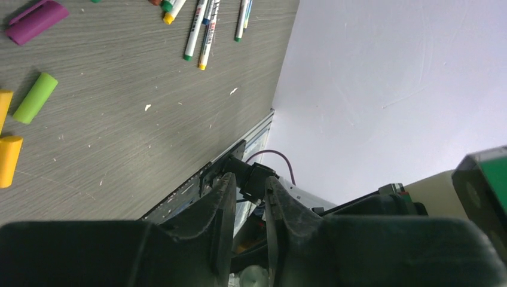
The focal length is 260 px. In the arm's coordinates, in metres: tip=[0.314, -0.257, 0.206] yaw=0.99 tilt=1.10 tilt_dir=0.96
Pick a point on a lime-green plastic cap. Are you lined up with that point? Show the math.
Lime-green plastic cap: at (46, 83)
Spot straight below the gripper: (47, 86)
Offset right in the picture ≈ 0.002 m
Offset up in the picture ≈ 0.002 m
Picture right, in the arm's axes = (cos(yaw), sin(yaw)) = (cos(0.99), sin(0.99)) = (0.549, 0.836)
Picture up, in the arm's axes = (-sin(yaw), cos(yaw)) = (-0.836, 0.549)
Move = offset right × picture right + offset up × picture up = 0.002 × (0.549, 0.836) + 0.002 × (-0.836, 0.549) = (-0.001, 0.003) m
Target = tip + move = (0.314, -0.257) + (-0.001, 0.003) = (0.313, -0.254) m
Distance to move = √((-0.001)² + 0.003²) = 0.003 m
Lined up (within 0.02 m)? 0.003 < 0.02, so yes
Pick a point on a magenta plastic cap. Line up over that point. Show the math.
Magenta plastic cap: at (45, 14)
Spot straight below the gripper: (47, 86)
Offset right in the picture ≈ 0.028 m
Offset up in the picture ≈ 0.045 m
Picture right, in the arm's axes = (cos(yaw), sin(yaw)) = (cos(0.99), sin(0.99)) = (0.549, 0.836)
Picture up, in the arm's axes = (-sin(yaw), cos(yaw)) = (-0.836, 0.549)
Move = offset right × picture right + offset up × picture up = 0.028 × (0.549, 0.836) + 0.045 × (-0.836, 0.549) = (-0.022, 0.048) m
Target = tip + move = (0.314, -0.257) + (-0.022, 0.048) = (0.292, -0.209) m
Distance to move = √((-0.022)² + 0.048²) = 0.053 m
Already lined up (within 0.02 m)? 0.053 ≥ 0.02, so no
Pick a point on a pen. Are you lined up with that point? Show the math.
Pen: at (187, 53)
Spot straight below the gripper: (47, 86)
Offset right in the picture ≈ 0.165 m
Offset up in the picture ≈ -0.063 m, after correcting for the viewing angle (in raw pixels, the point is above the landing spot)
Picture right, in the arm's axes = (cos(yaw), sin(yaw)) = (cos(0.99), sin(0.99)) = (0.549, 0.836)
Picture up, in the arm's axes = (-sin(yaw), cos(yaw)) = (-0.836, 0.549)
Move = offset right × picture right + offset up × picture up = 0.165 × (0.549, 0.836) + (-0.063) × (-0.836, 0.549) = (0.143, 0.103) m
Target = tip + move = (0.314, -0.257) + (0.143, 0.103) = (0.457, -0.154) m
Distance to move = √(0.143² + 0.103²) = 0.176 m
Lined up (within 0.02 m)? 0.176 ≥ 0.02, so no
